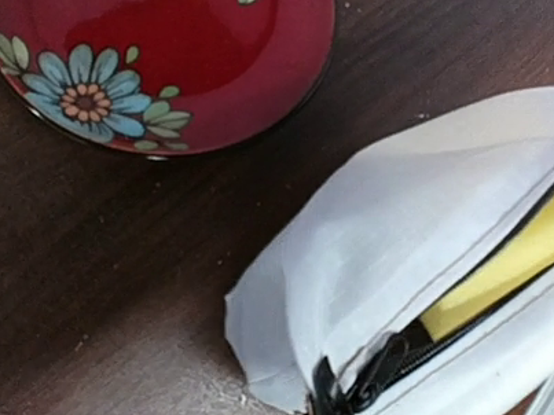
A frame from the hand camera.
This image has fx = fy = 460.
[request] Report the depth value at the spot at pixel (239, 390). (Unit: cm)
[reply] Estimated at 18.0 cm.
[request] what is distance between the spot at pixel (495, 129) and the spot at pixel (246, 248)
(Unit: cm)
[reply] The distance is about 10.7 cm.
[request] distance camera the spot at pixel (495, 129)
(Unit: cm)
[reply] 13.3 cm, roughly.
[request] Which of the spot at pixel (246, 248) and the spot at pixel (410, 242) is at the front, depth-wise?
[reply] The spot at pixel (410, 242), it seems.
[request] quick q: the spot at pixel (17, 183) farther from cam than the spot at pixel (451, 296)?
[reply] yes
